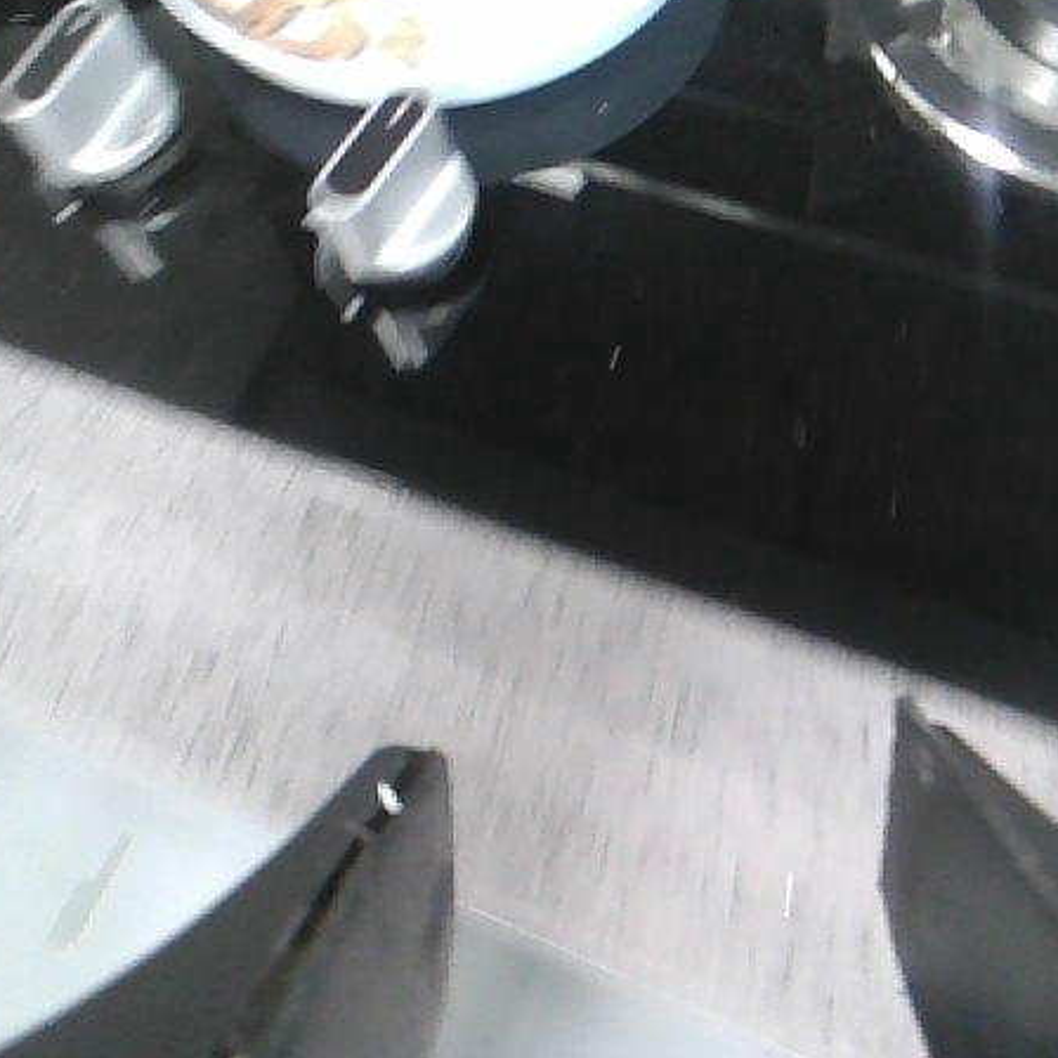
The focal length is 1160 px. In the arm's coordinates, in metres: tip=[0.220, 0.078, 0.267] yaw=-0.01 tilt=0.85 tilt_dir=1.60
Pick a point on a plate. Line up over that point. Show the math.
Plate: at (350, 34)
Where the gripper would land: (704, 987)
Offset right in the picture ≈ -0.098 m
Offset up in the picture ≈ 0.274 m
Picture right, in the arm's axes = (cos(yaw), sin(yaw)) = (cos(-0.01), sin(-0.01)) = (1.000, -0.010)
Picture up, in the arm's axes = (-sin(yaw), cos(yaw)) = (0.010, 1.000)
Move = offset right × picture right + offset up × picture up = -0.098 × (1.000, -0.010) + 0.274 × (0.010, 1.000) = (-0.095, 0.275) m
Goal = tip + move = (0.220, 0.078) + (-0.095, 0.275) = (0.125, 0.353) m
Length of the move = √((-0.095)² + 0.275²) = 0.291 m
Lined up already (within 0.02 m)? 0.291 ≥ 0.02, so no
